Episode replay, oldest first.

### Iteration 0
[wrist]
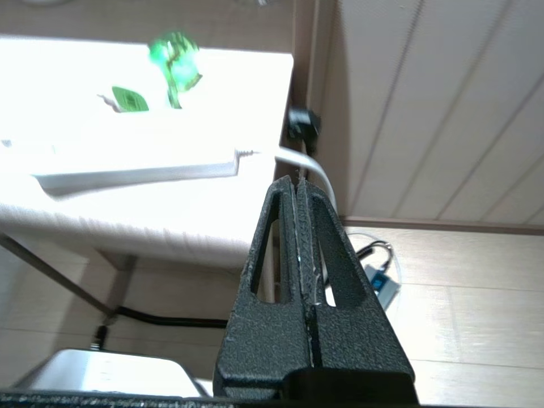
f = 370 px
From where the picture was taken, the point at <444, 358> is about 85.5 cm away.

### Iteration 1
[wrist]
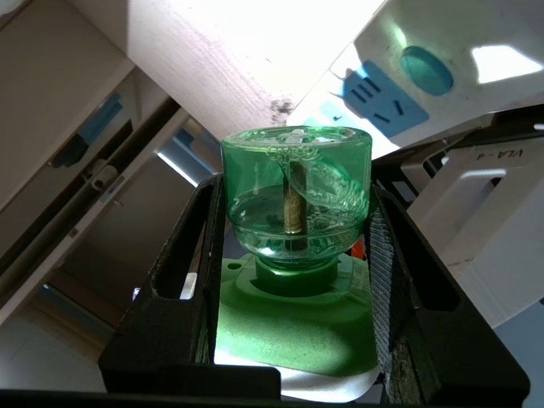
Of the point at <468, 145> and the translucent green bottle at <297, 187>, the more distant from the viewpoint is the point at <468, 145>.
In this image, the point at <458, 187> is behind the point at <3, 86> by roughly 7.1 cm.

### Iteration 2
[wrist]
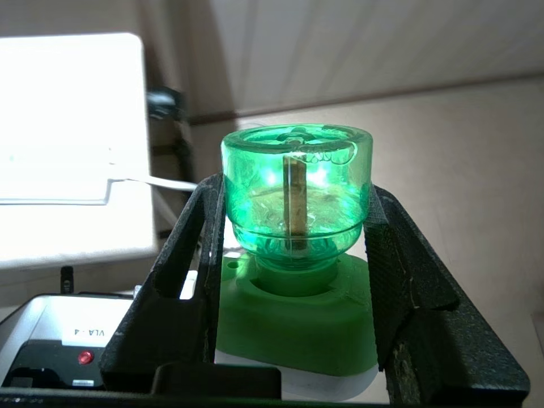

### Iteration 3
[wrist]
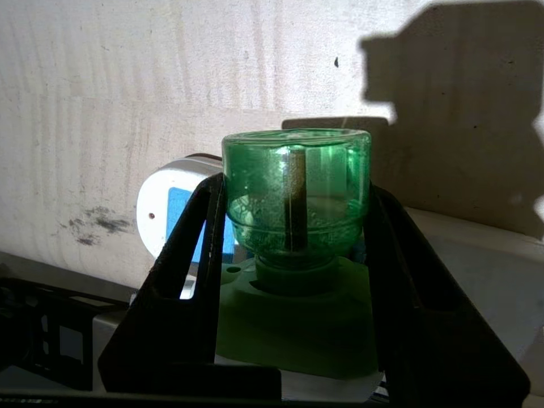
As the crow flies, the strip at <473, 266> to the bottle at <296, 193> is 7.9 cm.
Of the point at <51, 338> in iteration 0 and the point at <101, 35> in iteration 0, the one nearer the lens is the point at <101, 35> in iteration 0.
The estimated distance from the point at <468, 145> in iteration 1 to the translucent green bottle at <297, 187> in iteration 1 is 51.2 cm.
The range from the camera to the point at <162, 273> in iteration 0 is 99.9 cm.
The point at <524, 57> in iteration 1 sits 10.3 cm from the camera.
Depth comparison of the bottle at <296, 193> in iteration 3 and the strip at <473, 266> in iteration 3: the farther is the strip.
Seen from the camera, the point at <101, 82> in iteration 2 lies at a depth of 35.6 cm.
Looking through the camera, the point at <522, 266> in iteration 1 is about 36.3 cm away.
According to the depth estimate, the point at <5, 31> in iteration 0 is 42.8 cm from the camera.
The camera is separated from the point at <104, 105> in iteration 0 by 35.3 cm.
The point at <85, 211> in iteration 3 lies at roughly 22.3 cm from the camera.
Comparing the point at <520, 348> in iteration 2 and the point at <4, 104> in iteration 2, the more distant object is the point at <520, 348> in iteration 2.
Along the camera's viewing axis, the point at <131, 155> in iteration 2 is 33.9 cm out.
